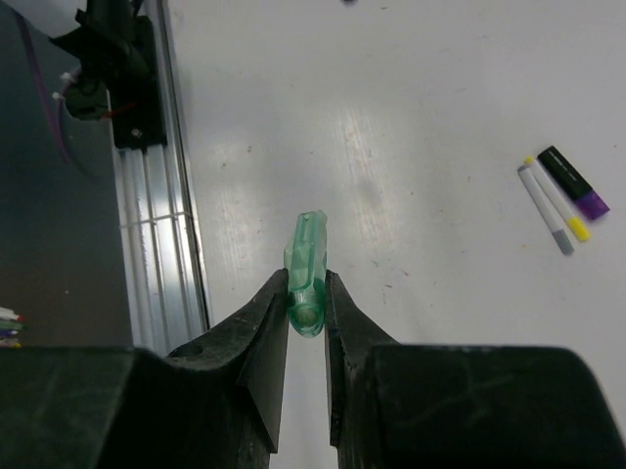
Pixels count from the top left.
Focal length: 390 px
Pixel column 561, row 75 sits 0.515 metres from the camera.
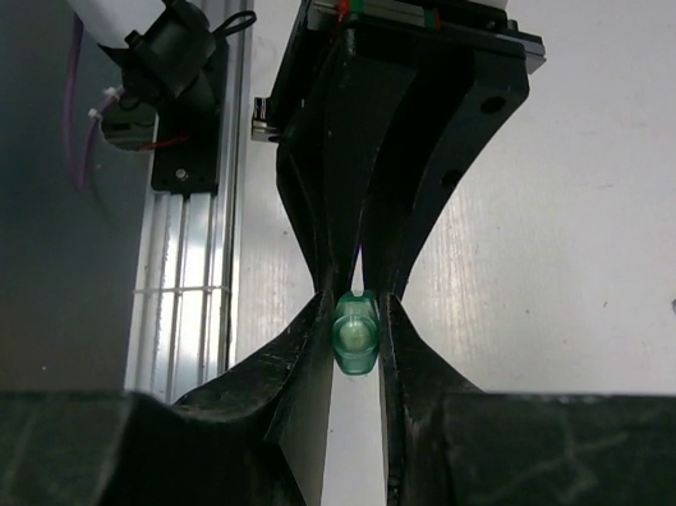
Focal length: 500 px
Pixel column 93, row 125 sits 0.576 metres from the camera.
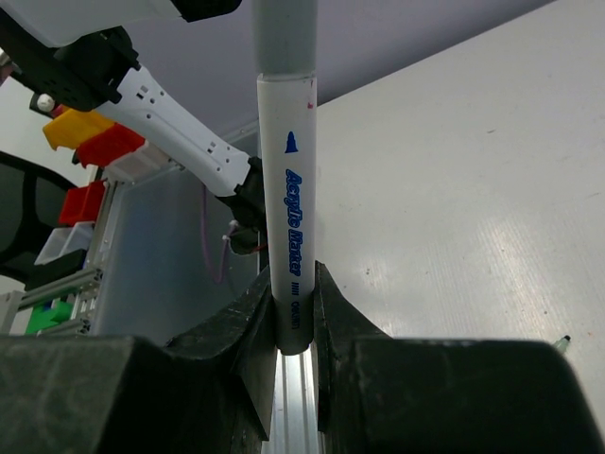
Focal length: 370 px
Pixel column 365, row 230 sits 0.580 metres from the camera.
